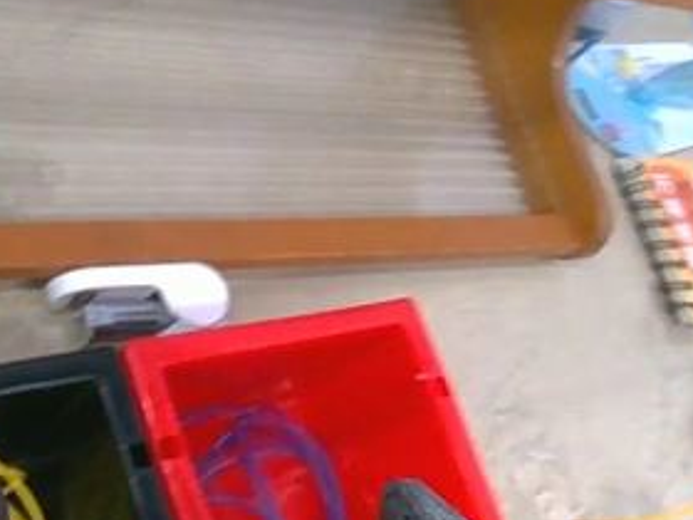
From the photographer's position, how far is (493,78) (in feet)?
1.951

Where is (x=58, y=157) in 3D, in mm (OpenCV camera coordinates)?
(-118, -42, 428)

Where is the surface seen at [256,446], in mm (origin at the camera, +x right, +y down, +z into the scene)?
(-34, 70, 393)

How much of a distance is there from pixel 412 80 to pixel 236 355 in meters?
0.273

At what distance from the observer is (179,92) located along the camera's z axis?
480 millimetres

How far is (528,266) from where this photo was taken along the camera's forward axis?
0.556 metres

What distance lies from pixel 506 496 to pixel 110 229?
0.701ft

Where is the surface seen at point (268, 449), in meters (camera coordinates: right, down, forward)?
(-0.030, 0.071, 0.394)

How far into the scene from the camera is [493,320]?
524mm

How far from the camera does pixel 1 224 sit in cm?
37.4

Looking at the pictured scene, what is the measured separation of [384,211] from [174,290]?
5.87 inches

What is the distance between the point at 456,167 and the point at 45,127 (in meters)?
0.221

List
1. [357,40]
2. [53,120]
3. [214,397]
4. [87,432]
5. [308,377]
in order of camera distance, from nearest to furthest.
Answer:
[87,432] → [214,397] → [308,377] → [53,120] → [357,40]

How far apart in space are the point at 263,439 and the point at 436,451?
67 millimetres

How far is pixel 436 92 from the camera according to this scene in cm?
57.9

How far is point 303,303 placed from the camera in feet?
1.521

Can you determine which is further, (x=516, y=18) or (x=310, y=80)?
(x=516, y=18)

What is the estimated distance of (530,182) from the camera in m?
0.576

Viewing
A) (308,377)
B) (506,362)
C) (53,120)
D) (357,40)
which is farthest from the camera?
(357,40)

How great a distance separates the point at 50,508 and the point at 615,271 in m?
0.357

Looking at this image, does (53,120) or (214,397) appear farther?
(53,120)

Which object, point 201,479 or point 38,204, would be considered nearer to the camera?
point 201,479

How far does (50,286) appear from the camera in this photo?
1.255ft
